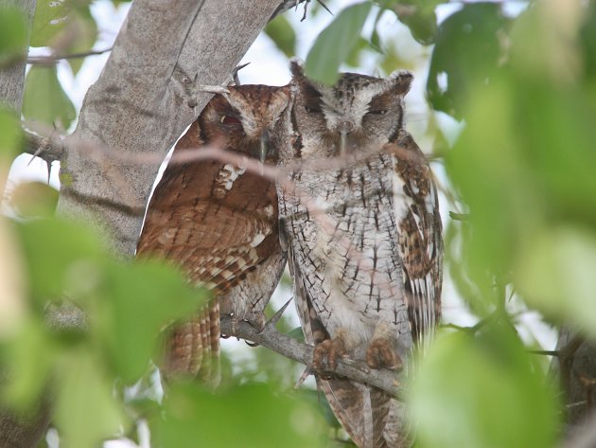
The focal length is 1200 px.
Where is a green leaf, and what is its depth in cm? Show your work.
Position in the image: (143, 309)
Opposite edges: (114, 367), (164, 264)
Size in the image = √((164 - 114)² + (367 - 264)²) = 114 px
Real size ≈ 4.0 cm
Distance from the camera = focal length · real size / size in the image = 1200 · 4.0 / 114 = 42.1 cm
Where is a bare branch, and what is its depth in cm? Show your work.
Position in the image: (306, 355)
Opposite edges: (221, 321), (399, 387)
Size in the image = √((399 - 221)² + (387 - 321)²) = 190 px
Real size ≈ 12.3 cm
Distance from the camera = focal length · real size / size in the image = 1200 · 12.3 / 190 = 77.7 cm
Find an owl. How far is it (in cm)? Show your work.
Position in the image: (219, 224)
Opposite edges: (194, 375), (242, 85)
Size in the image = √((242 - 194)² + (375 - 85)²) = 294 px
Real size ≈ 20.9 cm
Distance from the camera = focal length · real size / size in the image = 1200 · 20.9 / 294 = 85.3 cm
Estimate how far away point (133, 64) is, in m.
0.63
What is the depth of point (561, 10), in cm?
39.7
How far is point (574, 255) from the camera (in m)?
0.39
